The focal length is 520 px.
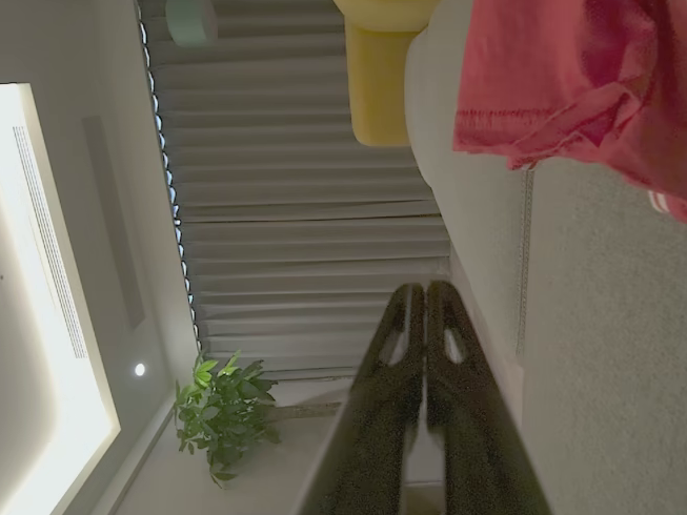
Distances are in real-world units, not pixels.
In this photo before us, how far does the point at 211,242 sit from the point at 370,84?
71.74 inches

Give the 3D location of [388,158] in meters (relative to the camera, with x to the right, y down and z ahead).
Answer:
(0.324, -0.701, 3.646)

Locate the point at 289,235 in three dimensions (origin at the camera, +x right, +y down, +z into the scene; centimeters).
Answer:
(-37.9, -15.8, 390.0)

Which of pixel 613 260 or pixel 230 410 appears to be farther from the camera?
pixel 230 410

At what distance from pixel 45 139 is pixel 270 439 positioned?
2.229m

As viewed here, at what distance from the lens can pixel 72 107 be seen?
10.332 ft

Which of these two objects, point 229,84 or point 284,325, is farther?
point 284,325

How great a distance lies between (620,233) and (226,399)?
3.539 metres

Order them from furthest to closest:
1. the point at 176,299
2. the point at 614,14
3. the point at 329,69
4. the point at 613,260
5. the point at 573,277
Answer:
the point at 176,299 > the point at 329,69 > the point at 573,277 > the point at 613,260 > the point at 614,14

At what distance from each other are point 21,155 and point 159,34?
122.6 cm

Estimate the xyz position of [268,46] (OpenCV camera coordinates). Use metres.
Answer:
(-0.472, -1.368, 3.459)

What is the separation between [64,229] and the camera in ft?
9.784

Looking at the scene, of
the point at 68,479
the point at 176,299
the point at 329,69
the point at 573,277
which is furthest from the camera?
the point at 176,299

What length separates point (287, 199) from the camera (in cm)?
380.4

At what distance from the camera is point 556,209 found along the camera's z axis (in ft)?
1.050

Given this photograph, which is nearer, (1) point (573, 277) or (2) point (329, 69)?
(1) point (573, 277)

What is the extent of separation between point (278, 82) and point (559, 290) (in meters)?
3.478

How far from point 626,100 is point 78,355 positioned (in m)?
3.470

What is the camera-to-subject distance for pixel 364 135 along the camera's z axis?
2888 mm

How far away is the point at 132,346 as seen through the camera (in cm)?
377.2

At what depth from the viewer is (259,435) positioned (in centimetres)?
352.9

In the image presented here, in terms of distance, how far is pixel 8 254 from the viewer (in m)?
2.707

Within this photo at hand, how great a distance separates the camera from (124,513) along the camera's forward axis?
3200 mm
